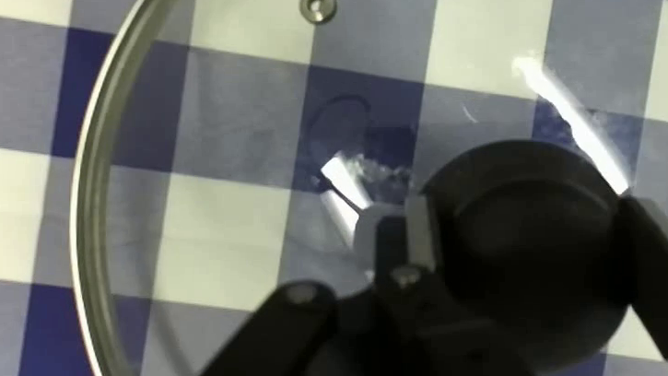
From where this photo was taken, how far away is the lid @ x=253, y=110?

Looks like 241 mm.

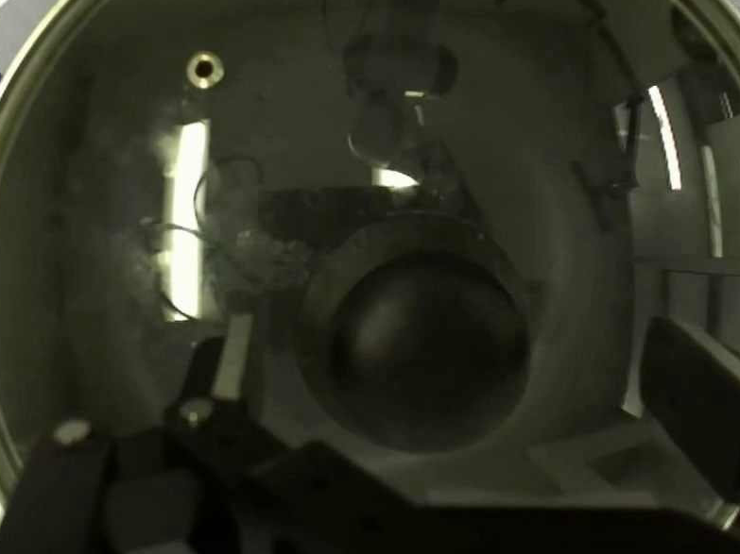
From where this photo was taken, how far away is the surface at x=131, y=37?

Looks like 196 mm.

